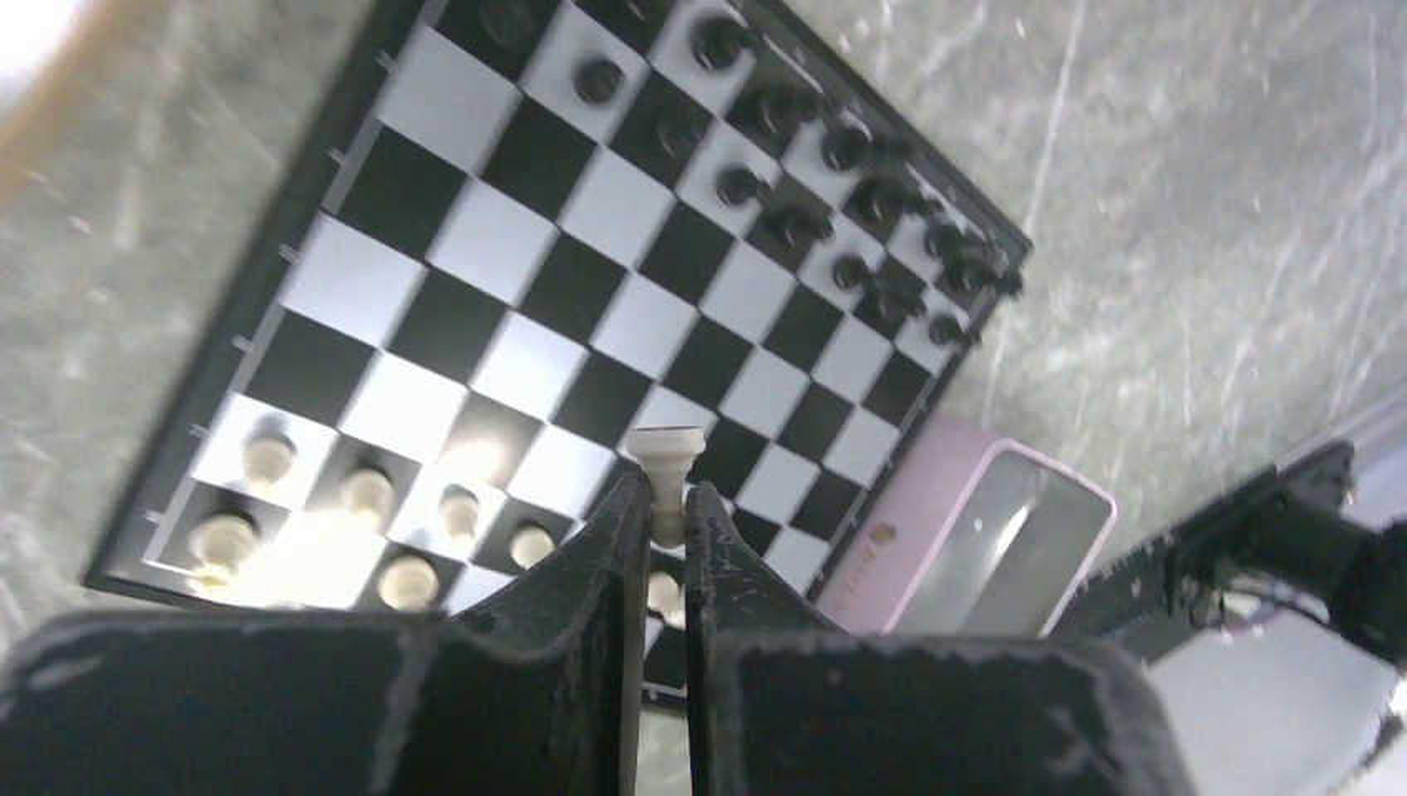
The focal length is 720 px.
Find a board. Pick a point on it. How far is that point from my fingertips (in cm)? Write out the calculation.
Where the fingertips would meet: at (672, 487), depth ~ 14.9 cm
Board: at (500, 241), depth ~ 24.0 cm
Ahead = object depth - fingertip depth = 24.0 - 14.9 = 9.1 cm
Right of the fingertips ~ -6.2 cm
Down from the fingertips ~ -7.2 cm
Straight-line distance = sqrt(ahead**2 + right**2 + down**2) = sqrt(9.1**2 + (-6.2)**2 + (-7.2)**2) = 13.2 cm
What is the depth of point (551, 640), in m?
0.067
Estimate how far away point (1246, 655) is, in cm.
61.5
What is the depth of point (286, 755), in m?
0.030
